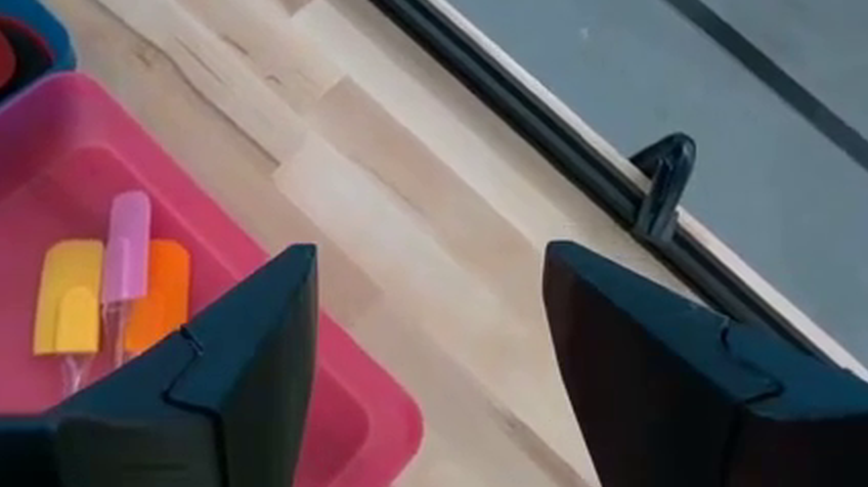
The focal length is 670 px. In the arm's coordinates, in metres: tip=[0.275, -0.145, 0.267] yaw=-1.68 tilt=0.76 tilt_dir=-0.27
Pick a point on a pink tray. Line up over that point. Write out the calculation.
Pink tray: pixel (324, 434)
Going straight down, the gripper lands at: (325, 385)
Error right in the picture: about 0.000 m
Error up in the picture: about -0.026 m
Picture right, in the arm's axes = (cos(yaw), sin(yaw)) = (cos(-1.68), sin(-1.68)) = (-0.109, -0.994)
Picture up, in the arm's axes = (-sin(yaw), cos(yaw)) = (0.994, -0.109)
Move = error right * picture right + error up * picture up = 0.000 * (-0.109, -0.994) + (-0.026) * (0.994, -0.109) = (-0.026, 0.003) m
New position = tip + move = (0.275, -0.145) + (-0.026, 0.003) = (0.249, -0.142) m
Distance to move = sqrt((-0.026)^2 + 0.003^2) = 0.026 m
Lined up before the move (within 0.02 m)? 0.026 >= 0.02, so no
